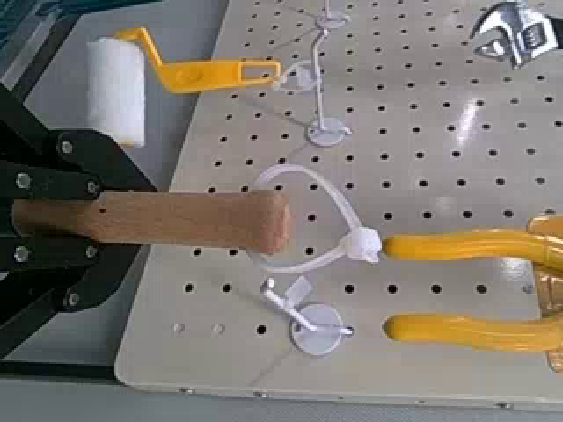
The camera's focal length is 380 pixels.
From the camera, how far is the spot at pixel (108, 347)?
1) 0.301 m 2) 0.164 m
1

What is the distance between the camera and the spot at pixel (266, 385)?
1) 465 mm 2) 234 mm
2

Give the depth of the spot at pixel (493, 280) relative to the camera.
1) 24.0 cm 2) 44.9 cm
1

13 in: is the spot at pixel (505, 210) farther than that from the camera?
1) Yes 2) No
2

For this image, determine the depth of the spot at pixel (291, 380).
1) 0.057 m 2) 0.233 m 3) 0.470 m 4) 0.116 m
2

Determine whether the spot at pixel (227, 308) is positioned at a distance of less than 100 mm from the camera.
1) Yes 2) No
2

